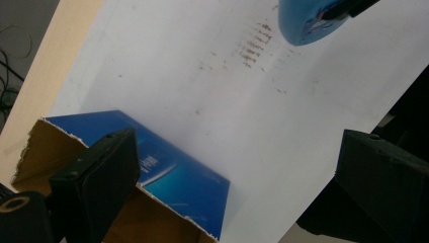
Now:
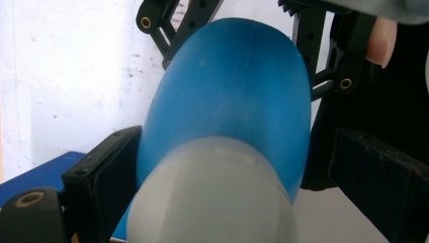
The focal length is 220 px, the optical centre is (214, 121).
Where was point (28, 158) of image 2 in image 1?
[80, 102]
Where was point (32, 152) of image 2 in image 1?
[86, 98]
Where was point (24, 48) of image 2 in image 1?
[123, 11]
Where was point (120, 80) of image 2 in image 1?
[190, 68]
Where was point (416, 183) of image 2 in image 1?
on the gripper
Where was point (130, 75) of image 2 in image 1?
[200, 67]
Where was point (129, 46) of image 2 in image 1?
[210, 43]
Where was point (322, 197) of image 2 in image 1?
out of view
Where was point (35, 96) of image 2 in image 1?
[112, 53]
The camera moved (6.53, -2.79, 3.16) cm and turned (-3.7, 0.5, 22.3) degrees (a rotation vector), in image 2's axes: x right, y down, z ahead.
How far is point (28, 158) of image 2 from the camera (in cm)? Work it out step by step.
Match in image 1: (80, 102)
Lens distortion: small
Corrected for the turn = (80, 102) rotated by (3.7, -0.5, -22.3) degrees = (78, 141)
Shift in x = 78 - 28 = 50 px
Pixels from centre = 78 - 214 = -136 px
Depth = (focal length * move right - pixels from centre * move ahead) / shift = (220 * 6.53 - (-136) * 3.16) / 50 = (1436.6 - (-429.76)) / 50 = 1866.36 / 50 = 37.3 cm
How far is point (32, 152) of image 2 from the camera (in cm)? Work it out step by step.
Match in image 1: (86, 98)
Lens distortion: small
Corrected for the turn = (86, 98) rotated by (3.7, -0.5, -22.3) degrees = (81, 135)
Shift in x = 81 - 32 = 49 px
Pixels from centre = 81 - 214 = -133 px
Depth = (focal length * move right - pixels from centre * move ahead) / shift = (220 * 6.53 - (-133) * 3.16) / 49 = (1436.6 - (-420.28)) / 49 = 1856.88 / 49 = 37.9 cm
